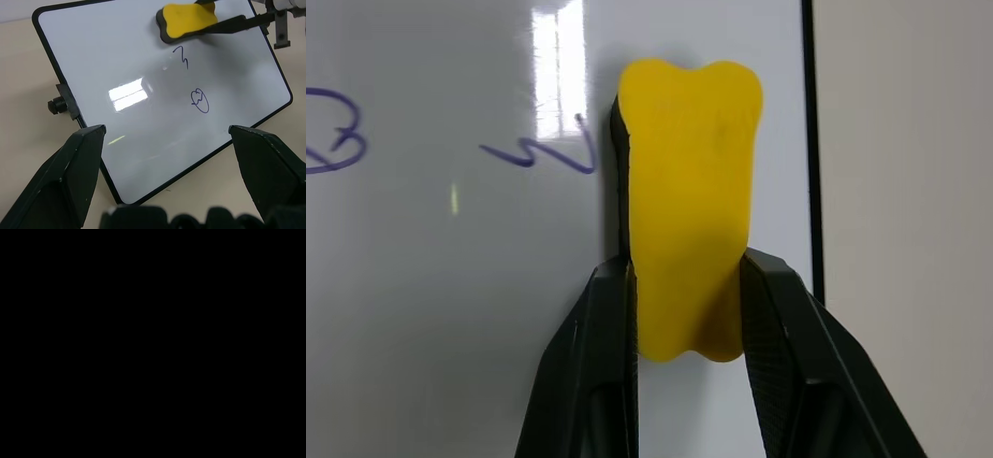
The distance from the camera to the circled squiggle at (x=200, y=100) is 21 centimetres.
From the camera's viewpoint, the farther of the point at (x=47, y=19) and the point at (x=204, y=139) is the point at (x=204, y=139).
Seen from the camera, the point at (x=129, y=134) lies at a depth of 18 centimetres.
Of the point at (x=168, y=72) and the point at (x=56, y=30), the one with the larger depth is the point at (x=168, y=72).
